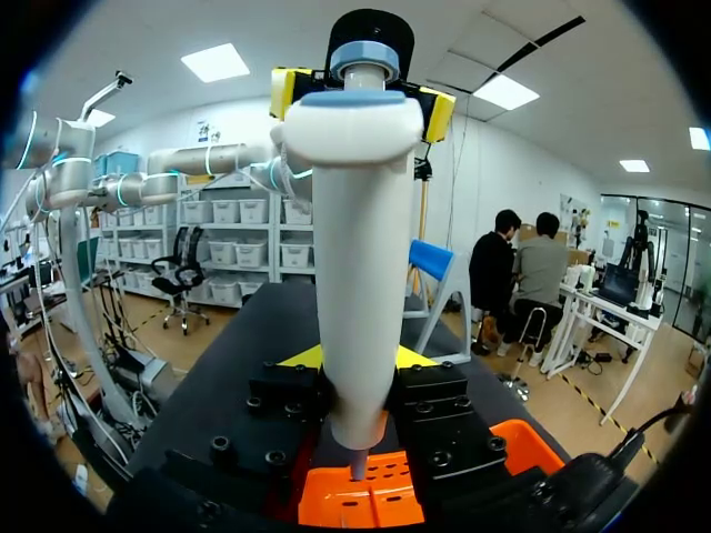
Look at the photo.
Question: What is the distance between the camera and the point at column 231, row 260?
Answer: 2.12 metres.

Question: For the log: distance between the point at column 500, row 89 and the point at column 446, row 271?
Answer: 2.57 metres.

Question: I'd like to know which is nearer the camera: the point at column 483, row 354 or the point at column 446, row 271.
Answer: The point at column 446, row 271.

Question: Does the gap between the lens and the point at column 500, row 89 exceed 0.77 metres? Return a boolean.
Answer: True

Question: I want to know how far the point at column 234, row 100 is from the camera.
Answer: 2.21 metres.

Question: The point at column 520, row 174 vs the point at column 247, row 232: is the first one nearer the camera? Return a boolean.
Answer: False

